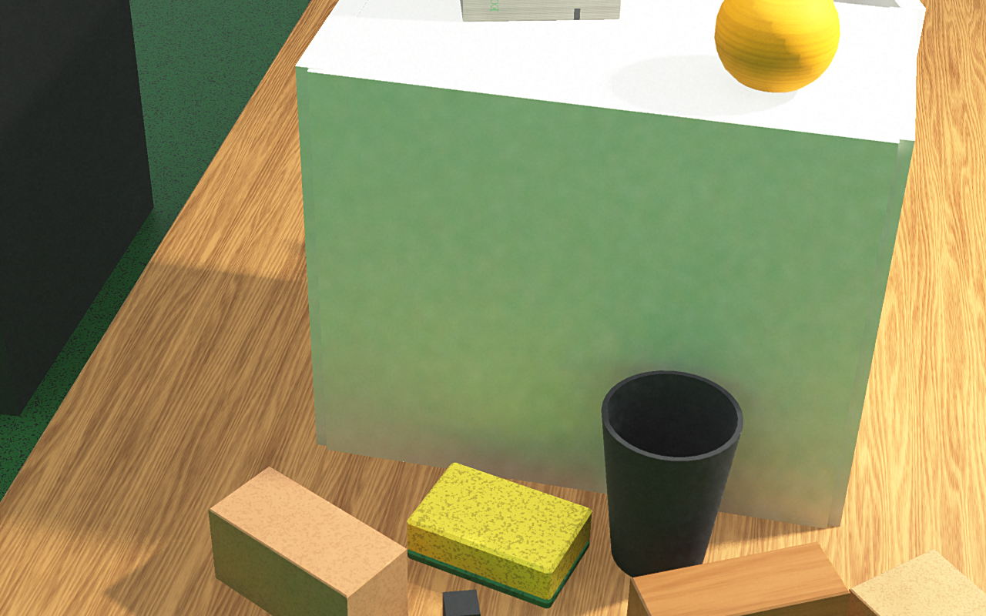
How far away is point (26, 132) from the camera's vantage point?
7.587ft

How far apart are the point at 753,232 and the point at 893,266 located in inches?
14.33

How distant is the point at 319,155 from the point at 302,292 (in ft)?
0.89

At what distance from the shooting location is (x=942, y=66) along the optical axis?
4.779 ft

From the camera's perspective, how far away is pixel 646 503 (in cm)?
89.7

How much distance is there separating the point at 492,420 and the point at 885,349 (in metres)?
0.30

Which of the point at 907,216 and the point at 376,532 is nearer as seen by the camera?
the point at 376,532

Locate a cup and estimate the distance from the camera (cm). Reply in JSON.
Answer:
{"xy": [663, 489], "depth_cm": 88.6}

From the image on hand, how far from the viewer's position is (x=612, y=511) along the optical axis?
0.93 meters

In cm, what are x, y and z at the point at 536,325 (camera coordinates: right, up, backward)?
(2.5, -1.0, -93.8)

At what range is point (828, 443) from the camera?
0.94 m

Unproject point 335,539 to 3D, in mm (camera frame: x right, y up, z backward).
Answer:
(-84, -123, -888)

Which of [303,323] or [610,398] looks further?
[303,323]

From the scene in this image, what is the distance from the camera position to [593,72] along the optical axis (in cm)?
87.9

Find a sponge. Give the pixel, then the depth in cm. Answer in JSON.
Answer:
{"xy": [499, 534], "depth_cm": 92.7}

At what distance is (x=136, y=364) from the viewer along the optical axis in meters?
1.09

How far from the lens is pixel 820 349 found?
907 millimetres

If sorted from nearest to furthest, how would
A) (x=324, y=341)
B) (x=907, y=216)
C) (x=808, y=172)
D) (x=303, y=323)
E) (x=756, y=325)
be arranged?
(x=808, y=172) < (x=756, y=325) < (x=324, y=341) < (x=303, y=323) < (x=907, y=216)

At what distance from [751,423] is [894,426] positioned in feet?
0.51
